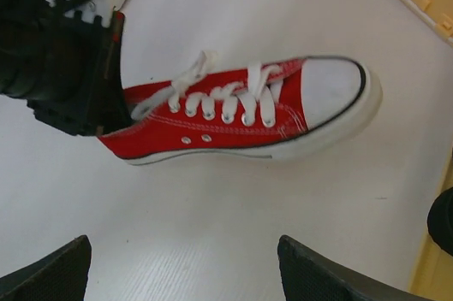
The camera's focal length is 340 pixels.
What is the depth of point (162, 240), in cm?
38.7
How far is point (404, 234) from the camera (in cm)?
32.8
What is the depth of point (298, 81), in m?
0.244
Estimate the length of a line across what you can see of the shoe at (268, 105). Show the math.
Physical size ~ 19.5 cm
Endpoints: (133, 110), (380, 101)
Apparent size = sqrt((380 - 133)**2 + (110 - 101)**2) = 247 px
